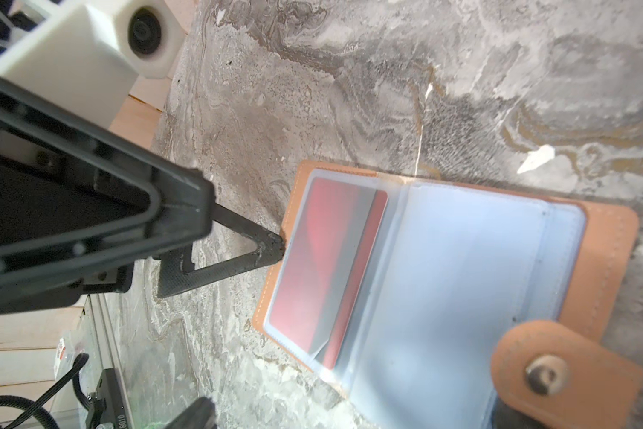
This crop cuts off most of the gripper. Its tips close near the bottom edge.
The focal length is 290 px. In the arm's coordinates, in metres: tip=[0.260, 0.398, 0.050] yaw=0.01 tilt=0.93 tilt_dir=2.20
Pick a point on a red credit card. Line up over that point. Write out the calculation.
Red credit card: at (339, 222)
Going straight down, the gripper lands at: (398, 398)
Gap right in the picture: about -0.031 m
Gap up in the picture: about 0.075 m
Picture right, in the arm's axes = (cos(yaw), sin(yaw)) = (cos(0.01), sin(0.01)) = (1.000, 0.010)
Picture up, in the arm's axes = (-sin(yaw), cos(yaw)) = (-0.010, 1.000)
Move = gap right * picture right + gap up * picture up = -0.031 * (1.000, 0.010) + 0.075 * (-0.010, 1.000) = (-0.032, 0.075) m
New position = tip + move = (0.260, 0.398) + (-0.032, 0.075) = (0.228, 0.473) m
Distance to move = sqrt((-0.032)^2 + 0.075^2) = 0.082 m
Already lined up (within 0.02 m)? 0.082 >= 0.02, so no
